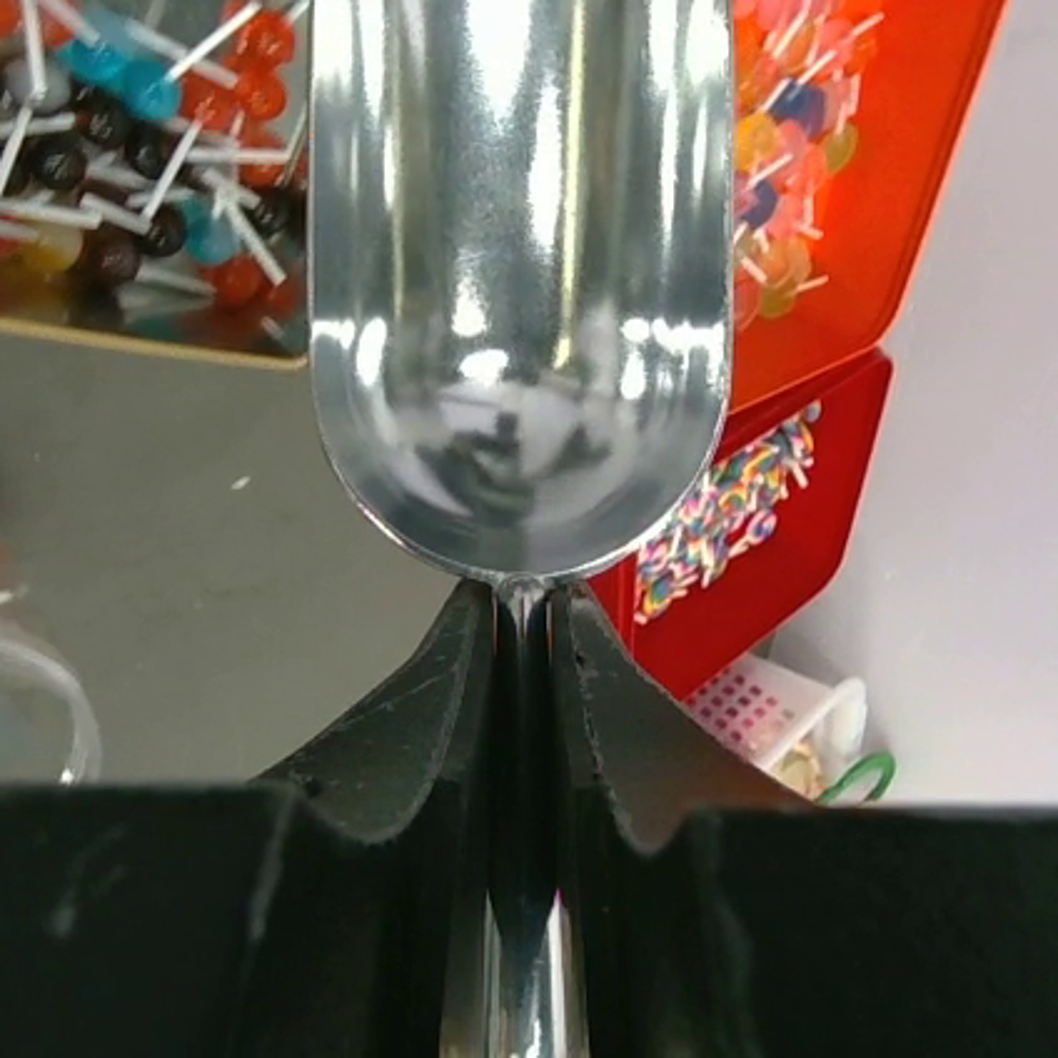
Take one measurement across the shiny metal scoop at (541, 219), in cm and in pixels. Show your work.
Actual size ≈ 5.4 cm
Edge pixels: (313, 219), (727, 219)
Apparent size = 727 - 313 = 414 px
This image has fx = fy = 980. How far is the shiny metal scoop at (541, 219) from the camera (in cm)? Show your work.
Depth = focal length · actual size / apparent size = 980 · 5.4 / 414 = 12.8 cm
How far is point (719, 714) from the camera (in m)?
0.60
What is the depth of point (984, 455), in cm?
56.9
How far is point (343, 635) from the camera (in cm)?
42.0
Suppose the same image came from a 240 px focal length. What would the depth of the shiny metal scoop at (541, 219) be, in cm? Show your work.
Depth = focal length · actual size / apparent size = 240 · 5.4 / 414 = 3.1 cm
